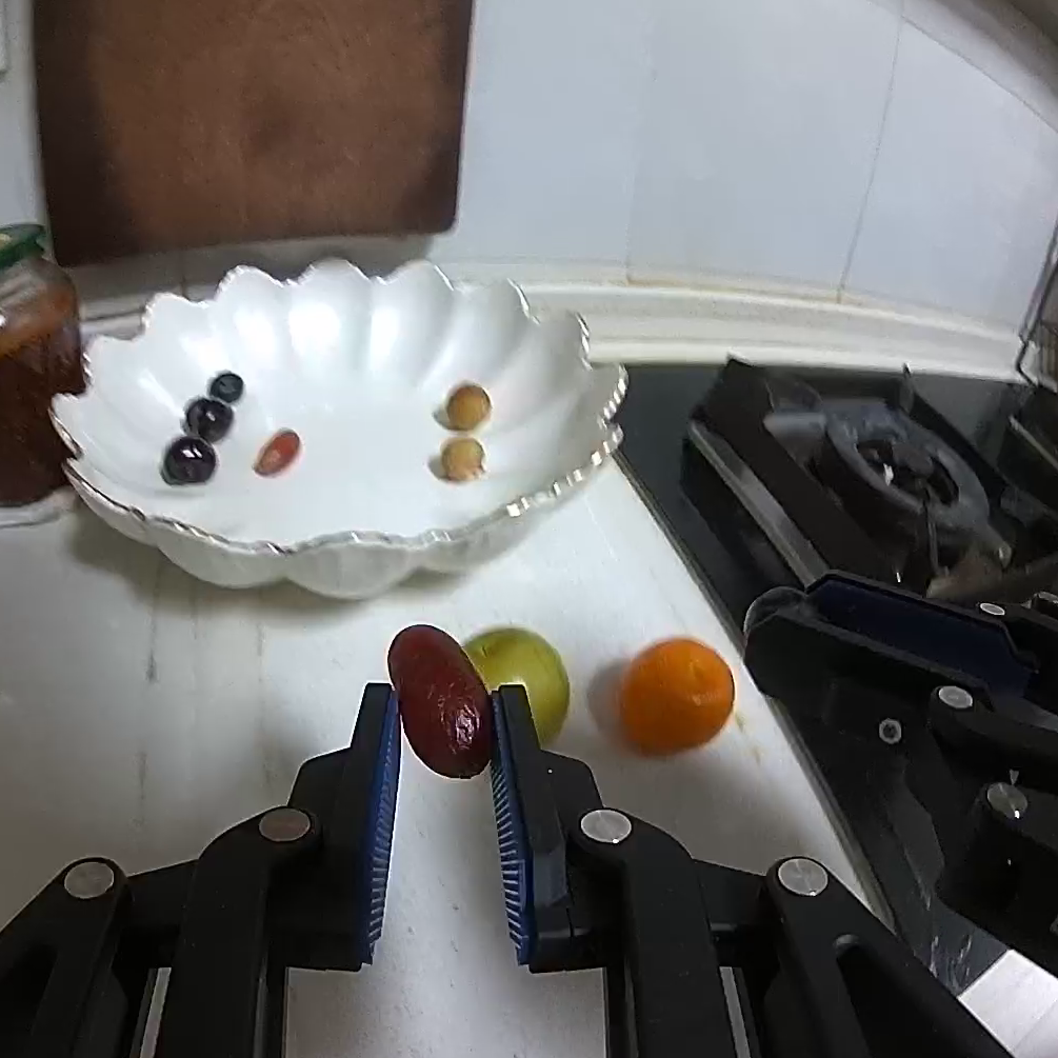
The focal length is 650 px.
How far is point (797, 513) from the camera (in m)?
0.294
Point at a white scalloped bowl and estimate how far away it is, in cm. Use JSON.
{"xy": [347, 357], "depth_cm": 41.5}
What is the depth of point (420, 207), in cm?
37.5
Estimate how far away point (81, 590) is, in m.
0.277
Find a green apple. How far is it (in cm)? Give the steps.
Pixel: (505, 657)
Opposite edges: (486, 632), (566, 715)
Apparent span = sqrt((566 - 486)^2 + (715 - 632)^2) = 115 px
Actual span ≈ 4.0 cm
Distance = focal length * actual span / apparent span = 650 * 4.0 / 115 = 22.6 cm
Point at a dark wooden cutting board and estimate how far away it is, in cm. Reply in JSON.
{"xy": [254, 1], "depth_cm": 26.3}
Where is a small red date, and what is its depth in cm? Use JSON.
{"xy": [441, 695], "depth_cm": 11.7}
